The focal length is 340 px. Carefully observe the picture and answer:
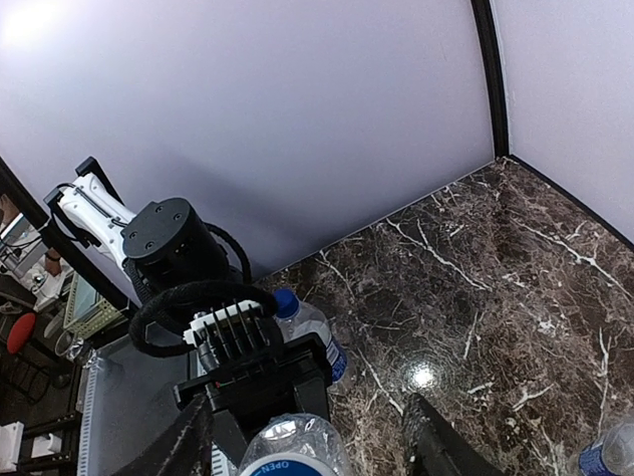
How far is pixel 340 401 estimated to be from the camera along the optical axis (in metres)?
0.490

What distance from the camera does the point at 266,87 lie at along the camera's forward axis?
563mm

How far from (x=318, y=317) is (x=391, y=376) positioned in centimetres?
19.1

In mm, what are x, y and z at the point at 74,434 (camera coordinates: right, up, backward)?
(-575, -471, -586)

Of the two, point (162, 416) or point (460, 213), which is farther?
point (460, 213)

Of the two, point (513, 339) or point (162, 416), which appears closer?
point (513, 339)

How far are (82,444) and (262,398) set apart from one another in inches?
28.72

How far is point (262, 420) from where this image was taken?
189mm

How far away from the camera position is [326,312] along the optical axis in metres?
0.627

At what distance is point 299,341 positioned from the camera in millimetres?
210

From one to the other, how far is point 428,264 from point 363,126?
298 mm

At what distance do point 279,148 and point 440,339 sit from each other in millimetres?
444

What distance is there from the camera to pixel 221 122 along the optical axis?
0.575m

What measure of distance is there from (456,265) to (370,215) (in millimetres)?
256

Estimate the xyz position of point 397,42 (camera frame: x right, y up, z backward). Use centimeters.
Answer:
(15.8, 37.4, -57.8)

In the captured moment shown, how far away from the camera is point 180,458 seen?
64 mm

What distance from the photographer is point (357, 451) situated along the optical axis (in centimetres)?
42.3

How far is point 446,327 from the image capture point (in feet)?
1.683

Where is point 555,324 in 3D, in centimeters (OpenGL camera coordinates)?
(36.9, -13.3, -43.4)

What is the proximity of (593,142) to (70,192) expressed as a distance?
2.769ft

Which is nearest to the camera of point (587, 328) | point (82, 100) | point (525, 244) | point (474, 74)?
point (587, 328)

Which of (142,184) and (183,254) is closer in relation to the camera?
(183,254)

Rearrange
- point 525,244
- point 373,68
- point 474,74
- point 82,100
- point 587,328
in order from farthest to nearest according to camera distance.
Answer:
1. point 474,74
2. point 373,68
3. point 525,244
4. point 82,100
5. point 587,328
